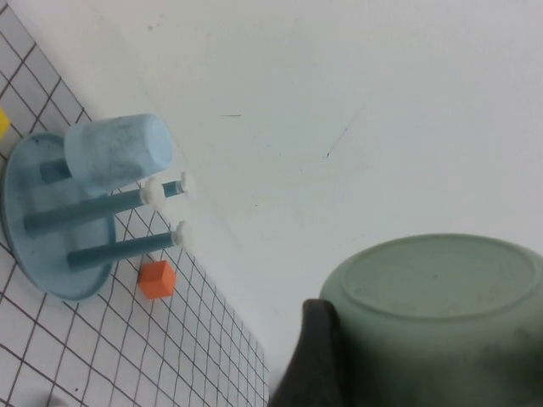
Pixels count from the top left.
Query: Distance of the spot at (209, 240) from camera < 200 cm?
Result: Yes.
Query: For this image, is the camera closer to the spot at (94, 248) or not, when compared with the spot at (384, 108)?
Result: Yes.
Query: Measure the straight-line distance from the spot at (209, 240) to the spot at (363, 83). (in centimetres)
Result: Just about 36.5 cm.
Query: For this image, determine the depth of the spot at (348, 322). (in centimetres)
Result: Maybe 10.9 cm.
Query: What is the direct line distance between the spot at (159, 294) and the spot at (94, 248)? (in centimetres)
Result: Somewhere around 16.2 cm.
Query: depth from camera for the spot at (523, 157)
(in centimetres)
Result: I'd estimate 72.3 cm.
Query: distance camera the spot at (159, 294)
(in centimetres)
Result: I'd estimate 71.6 cm.
